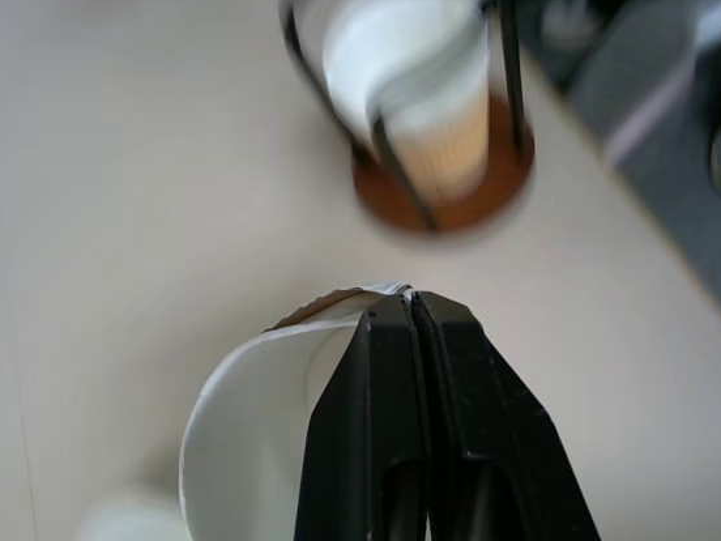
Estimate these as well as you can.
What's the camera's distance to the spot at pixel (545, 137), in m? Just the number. 0.278
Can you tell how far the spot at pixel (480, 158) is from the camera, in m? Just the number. 0.255
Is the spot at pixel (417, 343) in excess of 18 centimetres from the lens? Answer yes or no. No.
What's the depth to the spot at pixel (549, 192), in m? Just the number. 0.267
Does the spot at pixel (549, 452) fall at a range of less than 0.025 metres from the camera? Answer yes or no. No.
